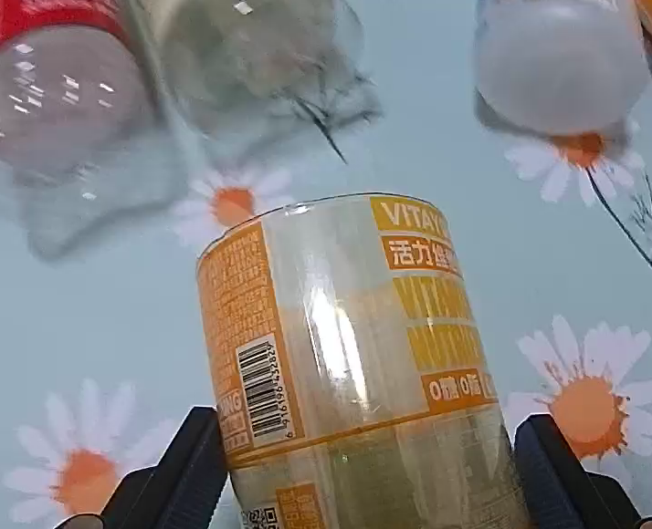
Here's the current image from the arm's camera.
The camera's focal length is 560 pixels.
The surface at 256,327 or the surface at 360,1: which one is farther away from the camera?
The surface at 360,1.
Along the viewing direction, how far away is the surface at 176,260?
18.0 centimetres.
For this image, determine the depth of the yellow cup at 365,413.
9.0 centimetres.
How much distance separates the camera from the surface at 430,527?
8.4 centimetres.
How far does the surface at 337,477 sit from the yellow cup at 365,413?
1.2 centimetres.
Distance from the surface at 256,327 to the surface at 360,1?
18.1 centimetres.
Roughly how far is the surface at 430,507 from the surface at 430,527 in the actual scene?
0.3 centimetres.
